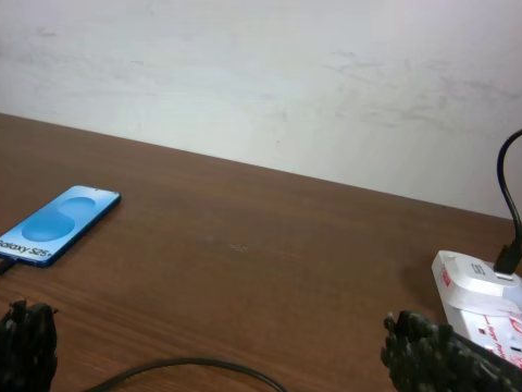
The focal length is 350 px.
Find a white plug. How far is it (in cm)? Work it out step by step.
Location: (483, 292)
Opposite edges: (472, 312), (488, 263)
Size in the image = sqrt((488 - 472)^2 + (312 - 263)^2) = 52 px
Real size ≈ 5.0 cm
Distance from the camera = focal length * real size / size in the image = 350 * 5.0 / 52 = 33.7 cm
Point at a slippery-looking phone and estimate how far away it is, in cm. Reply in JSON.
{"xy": [33, 244], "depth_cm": 37.3}
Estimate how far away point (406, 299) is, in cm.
37.1
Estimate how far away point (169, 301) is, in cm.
33.5
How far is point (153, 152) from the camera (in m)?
0.647
